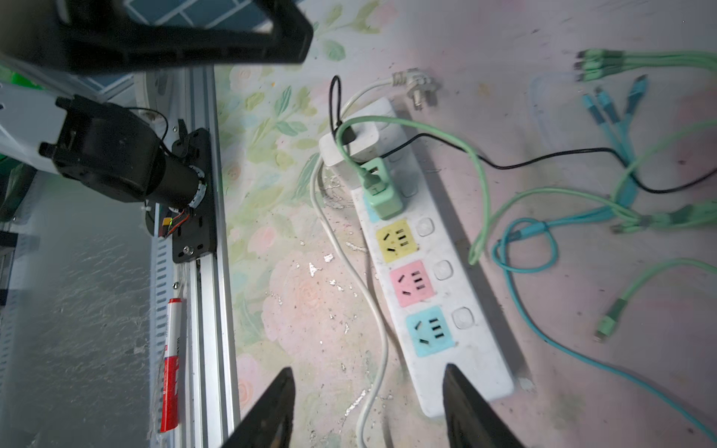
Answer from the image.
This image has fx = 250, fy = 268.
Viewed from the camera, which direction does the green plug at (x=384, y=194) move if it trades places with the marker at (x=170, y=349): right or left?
left
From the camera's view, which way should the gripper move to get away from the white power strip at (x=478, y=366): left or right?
left
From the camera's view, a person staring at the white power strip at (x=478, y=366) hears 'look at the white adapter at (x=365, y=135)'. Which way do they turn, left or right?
left
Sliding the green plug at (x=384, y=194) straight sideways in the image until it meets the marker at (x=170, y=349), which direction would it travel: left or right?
left
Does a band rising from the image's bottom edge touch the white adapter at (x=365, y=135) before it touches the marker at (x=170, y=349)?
no
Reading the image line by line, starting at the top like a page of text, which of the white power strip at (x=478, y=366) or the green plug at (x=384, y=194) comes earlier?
the green plug
